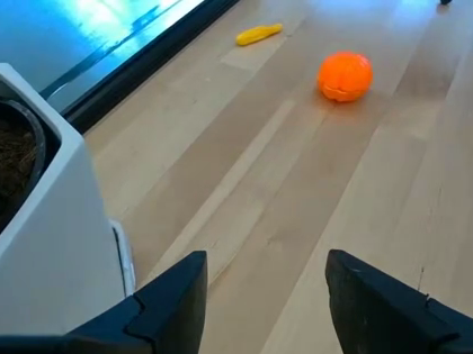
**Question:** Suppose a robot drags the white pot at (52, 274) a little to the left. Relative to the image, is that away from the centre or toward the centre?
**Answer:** away from the centre

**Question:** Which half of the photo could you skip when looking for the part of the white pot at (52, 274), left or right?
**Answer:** right

